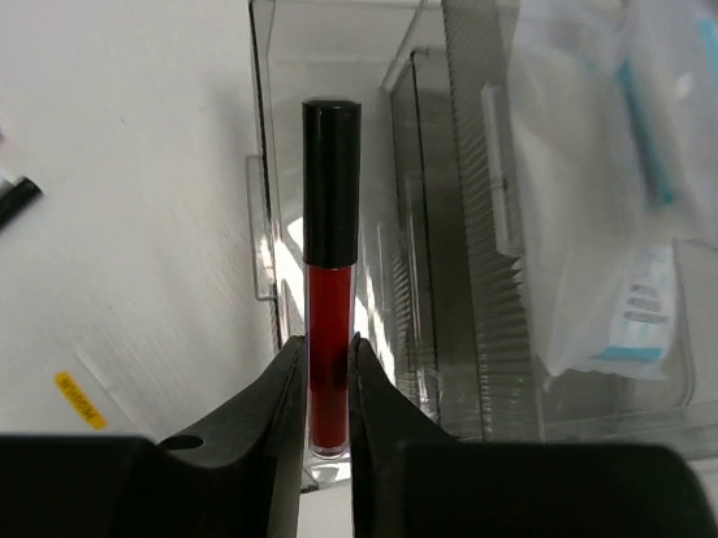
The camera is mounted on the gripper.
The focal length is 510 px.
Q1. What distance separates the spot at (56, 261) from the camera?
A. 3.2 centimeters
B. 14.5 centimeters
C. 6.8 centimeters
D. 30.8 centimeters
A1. D

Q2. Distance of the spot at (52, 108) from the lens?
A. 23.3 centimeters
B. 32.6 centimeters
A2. B

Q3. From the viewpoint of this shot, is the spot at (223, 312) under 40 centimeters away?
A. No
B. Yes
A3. B

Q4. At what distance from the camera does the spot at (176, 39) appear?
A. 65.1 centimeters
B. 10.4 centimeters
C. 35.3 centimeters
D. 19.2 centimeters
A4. C

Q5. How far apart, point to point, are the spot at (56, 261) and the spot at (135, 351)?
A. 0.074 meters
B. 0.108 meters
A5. A

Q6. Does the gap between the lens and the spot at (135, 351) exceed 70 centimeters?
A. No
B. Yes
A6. A

